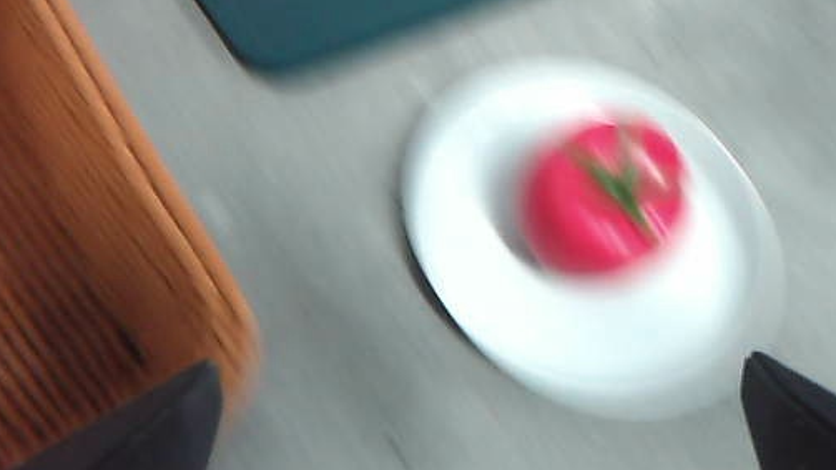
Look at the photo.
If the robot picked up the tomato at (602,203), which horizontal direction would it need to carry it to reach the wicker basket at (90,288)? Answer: left
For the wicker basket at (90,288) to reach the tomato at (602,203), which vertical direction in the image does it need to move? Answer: up
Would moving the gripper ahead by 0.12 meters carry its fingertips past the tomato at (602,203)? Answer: no
